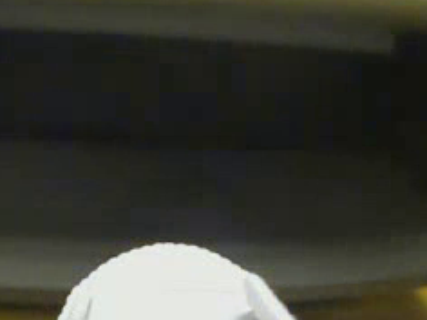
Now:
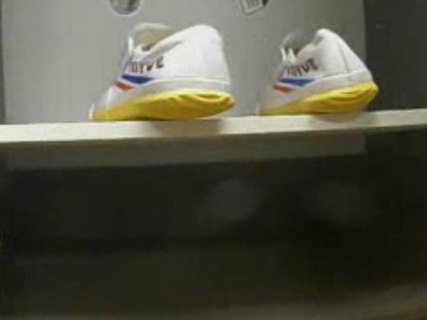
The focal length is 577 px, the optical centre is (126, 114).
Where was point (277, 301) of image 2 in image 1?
[280, 240]
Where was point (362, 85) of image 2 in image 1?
out of view
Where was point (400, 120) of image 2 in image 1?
out of view
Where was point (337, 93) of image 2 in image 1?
out of view
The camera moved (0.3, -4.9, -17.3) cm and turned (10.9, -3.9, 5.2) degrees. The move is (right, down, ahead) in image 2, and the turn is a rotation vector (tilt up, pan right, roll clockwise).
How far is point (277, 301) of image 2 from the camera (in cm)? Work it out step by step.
Same point in image 1: (280, 240)
Lens distortion: too large to triangulate
Depth by eye ≈ 53.2 cm
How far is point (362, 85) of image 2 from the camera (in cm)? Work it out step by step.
Same point in image 1: out of view, so can't triangulate
Depth by eye ≈ 46.8 cm
